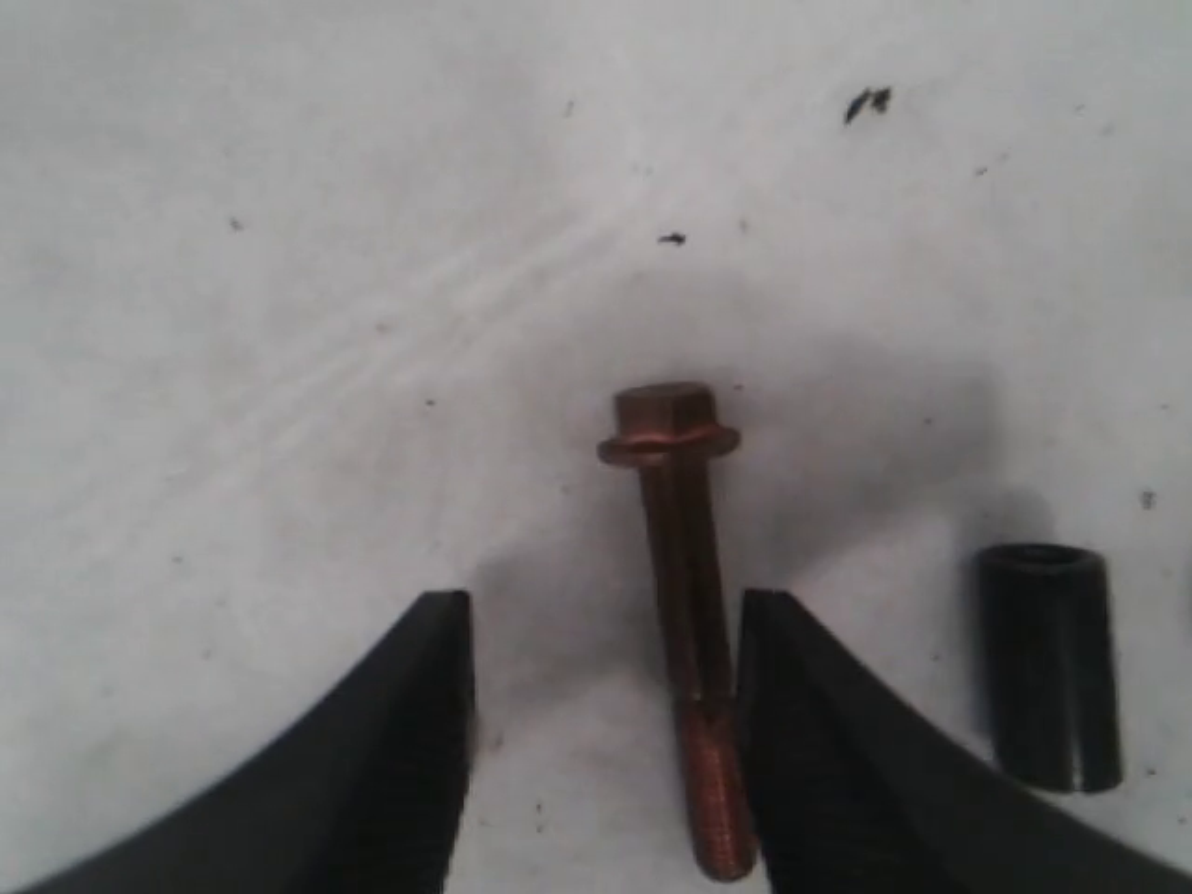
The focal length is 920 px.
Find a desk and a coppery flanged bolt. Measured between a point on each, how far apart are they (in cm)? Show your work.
Desk: pixel (282, 280), depth ≈ 13.2 cm
Coppery flanged bolt: pixel (680, 561), depth ≈ 13.1 cm
Gap in the image plane ≈ 7.0 cm
Depth gap = 13.2 − 13.1 = 0.1 cm
Straight-line distance = √(gap in the image plane² + depth gap²) = √(7.0² + 0.1²) = 7.0 cm
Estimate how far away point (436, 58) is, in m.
0.13
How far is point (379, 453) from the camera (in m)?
0.14
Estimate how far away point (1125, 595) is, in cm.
15.4
